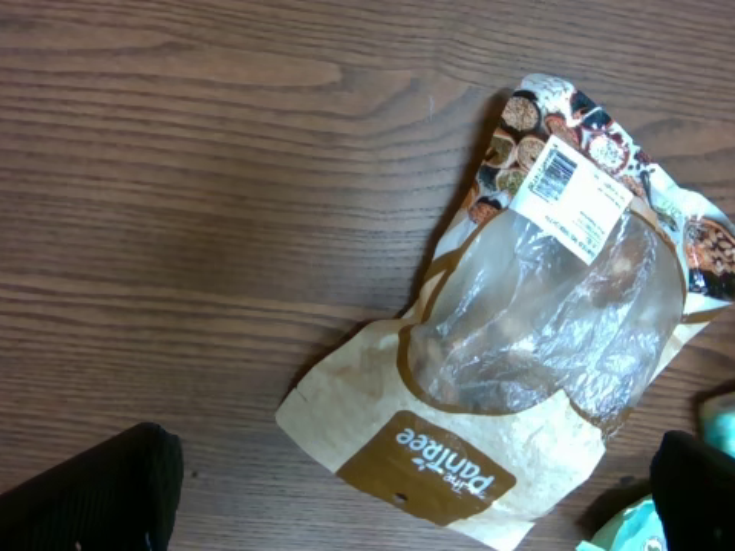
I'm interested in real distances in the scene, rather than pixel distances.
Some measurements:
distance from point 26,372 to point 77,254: 6.6 cm
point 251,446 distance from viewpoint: 27.0 cm
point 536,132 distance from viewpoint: 21.8 cm
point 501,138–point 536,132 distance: 1.6 cm
